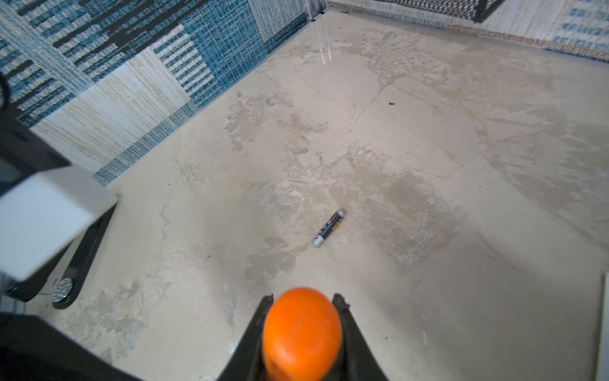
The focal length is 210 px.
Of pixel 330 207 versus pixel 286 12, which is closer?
pixel 330 207

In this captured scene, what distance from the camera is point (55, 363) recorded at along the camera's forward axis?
0.096 meters

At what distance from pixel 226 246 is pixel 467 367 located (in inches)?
9.37

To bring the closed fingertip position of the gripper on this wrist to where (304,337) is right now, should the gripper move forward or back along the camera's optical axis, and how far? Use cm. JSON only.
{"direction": "back", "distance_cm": 3.9}

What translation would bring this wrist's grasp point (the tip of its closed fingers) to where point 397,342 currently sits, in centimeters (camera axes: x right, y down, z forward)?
(7.7, 6.4, 7.5)

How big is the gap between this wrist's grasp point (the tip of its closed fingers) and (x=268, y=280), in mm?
137

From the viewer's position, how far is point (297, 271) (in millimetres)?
218

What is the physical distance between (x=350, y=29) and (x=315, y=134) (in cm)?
24.7

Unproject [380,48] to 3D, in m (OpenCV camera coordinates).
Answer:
(0.131, -0.214, 0.353)

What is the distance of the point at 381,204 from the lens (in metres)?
0.227

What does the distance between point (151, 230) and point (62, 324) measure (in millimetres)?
142

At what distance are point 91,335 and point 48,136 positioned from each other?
1.090 feet

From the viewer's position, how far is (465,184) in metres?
0.212

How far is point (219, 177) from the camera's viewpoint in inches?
12.45

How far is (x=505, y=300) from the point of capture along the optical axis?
0.535ft

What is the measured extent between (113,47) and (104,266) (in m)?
0.331

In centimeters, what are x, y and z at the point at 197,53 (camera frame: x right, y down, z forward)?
(-21.0, -25.6, 43.6)

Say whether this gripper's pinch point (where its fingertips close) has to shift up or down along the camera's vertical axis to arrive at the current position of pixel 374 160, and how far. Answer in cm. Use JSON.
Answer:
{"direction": "up", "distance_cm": 8.1}

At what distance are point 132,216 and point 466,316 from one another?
42.5 cm

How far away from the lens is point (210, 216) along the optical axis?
0.286m

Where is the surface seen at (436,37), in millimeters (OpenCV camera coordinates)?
(208, -216, 328)

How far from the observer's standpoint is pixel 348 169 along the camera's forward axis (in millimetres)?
259

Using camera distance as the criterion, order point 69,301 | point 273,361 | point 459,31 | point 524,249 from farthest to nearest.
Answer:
point 459,31 → point 69,301 → point 524,249 → point 273,361

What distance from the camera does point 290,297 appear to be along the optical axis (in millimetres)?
63

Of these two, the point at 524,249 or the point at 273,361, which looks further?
the point at 524,249

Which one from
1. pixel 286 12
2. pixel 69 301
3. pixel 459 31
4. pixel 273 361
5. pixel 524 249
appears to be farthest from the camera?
pixel 286 12

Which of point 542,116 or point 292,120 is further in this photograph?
point 292,120
